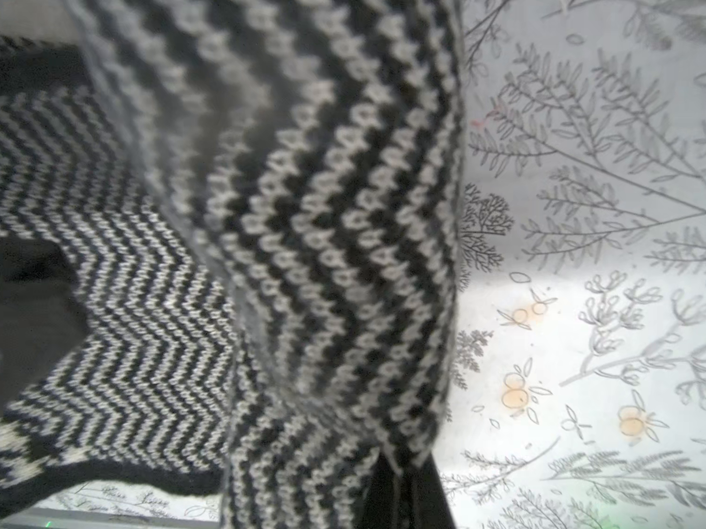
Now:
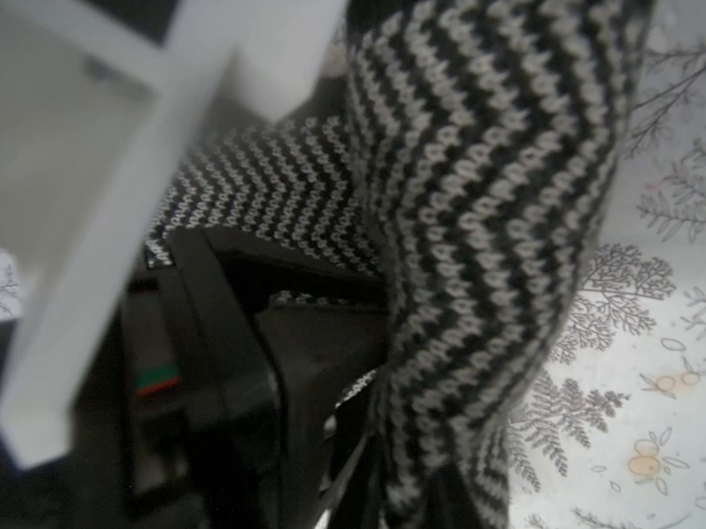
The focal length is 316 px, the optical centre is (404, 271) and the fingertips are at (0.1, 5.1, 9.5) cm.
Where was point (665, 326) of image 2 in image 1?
[511, 260]
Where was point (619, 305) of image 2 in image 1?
[469, 244]
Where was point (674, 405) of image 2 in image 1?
[530, 336]
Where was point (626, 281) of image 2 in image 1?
[471, 220]
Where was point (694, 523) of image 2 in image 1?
[564, 445]
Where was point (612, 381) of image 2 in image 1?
[475, 320]
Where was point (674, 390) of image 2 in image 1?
[528, 321]
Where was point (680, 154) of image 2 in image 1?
[497, 90]
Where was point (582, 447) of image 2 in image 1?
[461, 390]
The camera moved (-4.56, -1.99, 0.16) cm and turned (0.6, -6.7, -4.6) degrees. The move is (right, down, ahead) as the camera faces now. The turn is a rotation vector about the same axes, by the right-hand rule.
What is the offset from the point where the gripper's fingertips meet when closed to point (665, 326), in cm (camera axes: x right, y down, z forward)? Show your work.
Match in image 1: (511, 260)
Lens distortion: small
Corrected for the turn = (511, 260) rotated by (-0.6, 6.7, 4.6) degrees = (554, 273)
Parallax in x = 554 - 665 = -111 px
Pixels from centre = 554 - 404 = 150 px
Depth = (focal length · move right - pixels from centre · move ahead) / parallax = (316 · (-4.56) - 150 · 0.16) / (-111) = (-1440.96 - 24) / (-111) = -1464.96 / (-111) = 13.2 cm
Right of the camera = (x - centre x) · depth / focal length = (665 - 404) · 13.2 / 316 = 10.9 cm
Down from the camera = (y - centre y) · depth / focal length = (326 - 271) · 13.2 / 316 = 2.3 cm
From the fingertips = (right, down, depth) - fingertips = (10.9, 2.3, 13.2) - (0.1, 5.1, 9.5) = (10.8, -2.8, 3.7) cm
If I closed now, would that point be between the fingertips? no
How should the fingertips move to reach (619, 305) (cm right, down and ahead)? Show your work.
Match in image 1: (469, 244)
Lens distortion: small
Corrected for the turn = (469, 244) rotated by (-0.6, 6.7, 4.6) degrees = (510, 253)
Parallax in x = 510 - 619 = -109 px
Pixels from centre = 510 - 404 = 106 px
Depth = (focal length · move right - pixels from centre · move ahead) / parallax = (316 · (-4.56) - 106 · 0.16) / (-109) = (-1440.96 - 16.96) / (-109) = -1457.92 / (-109) = 13.4 cm
Right of the camera ≈ 9.2 cm
Down from the camera ≈ 1.3 cm
From the fingertips = (right, down, depth) - fingertips = (9.2, 1.3, 13.4) - (0.1, 5.1, 9.5) = (9.1, -3.8, 3.9) cm
If I closed now, would that point be between the fingertips? no
